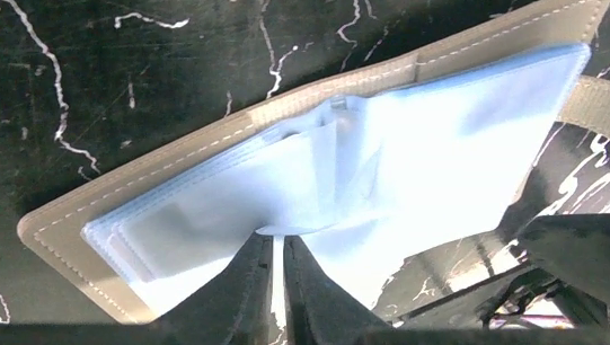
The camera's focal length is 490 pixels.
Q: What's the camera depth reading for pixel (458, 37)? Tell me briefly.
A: Roughly 129 mm from the viewpoint.
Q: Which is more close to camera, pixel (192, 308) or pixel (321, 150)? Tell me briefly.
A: Pixel (192, 308).
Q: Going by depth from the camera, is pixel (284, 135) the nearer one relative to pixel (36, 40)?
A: no
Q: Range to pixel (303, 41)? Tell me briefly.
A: 108 mm, roughly.
